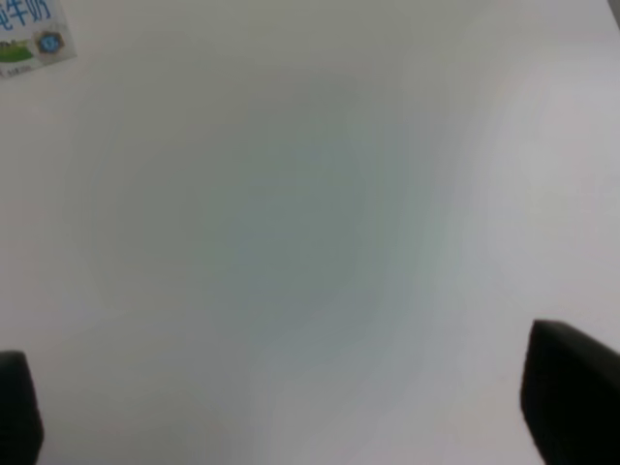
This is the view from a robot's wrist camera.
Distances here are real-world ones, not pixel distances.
**Q: distance between pixel column 353, row 120 and pixel column 447, row 28? Tell me briefly.**
Best guess: 5.7 inches.

**How much farther from the viewer is pixel column 447, row 28 than pixel column 578, row 320? Tell me briefly.**
Looks like 6.1 inches.

**depth from camera for pixel column 77, row 420
Tell me briefly.**
13.8 inches, roughly.

**Which one is less deep in the scene, pixel column 353, row 120 or pixel column 278, row 434? Tell me briefly.**
Closer: pixel column 278, row 434

**Quick one: depth of pixel column 390, row 116? Tell me briefly.**
19.1 inches or so.

**Using depth, how far is pixel column 390, row 116 from pixel column 244, row 268? Tell me briefly.**
Approximately 7.1 inches.

**Find the depth of pixel column 244, row 268. Tell me briefly.**
That's 16.0 inches.

